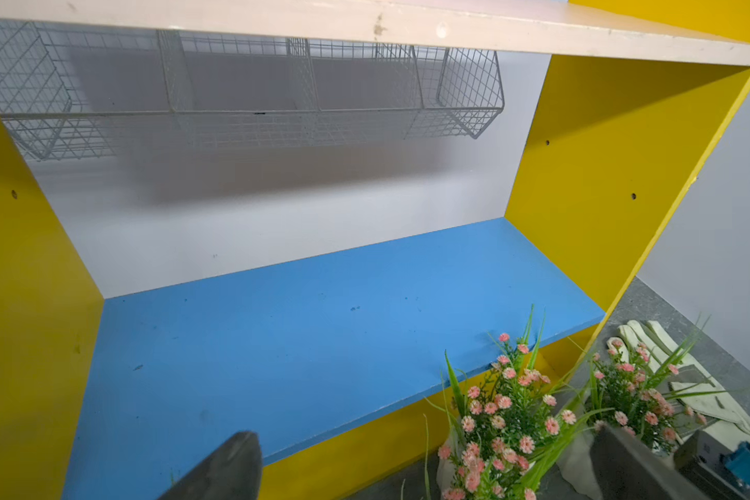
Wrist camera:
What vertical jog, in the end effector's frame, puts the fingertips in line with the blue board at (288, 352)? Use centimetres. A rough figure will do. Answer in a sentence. The TCP, moving up or down in the tool frame to center on the blue board at (288, 352), needs to go 13 cm down.
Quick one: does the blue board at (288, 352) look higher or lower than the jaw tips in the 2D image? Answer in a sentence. In the 2D image, the blue board at (288, 352) appears higher than the jaw tips.
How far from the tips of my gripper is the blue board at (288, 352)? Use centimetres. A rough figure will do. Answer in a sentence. The distance separating the blue board from the fingertips is 26 cm.
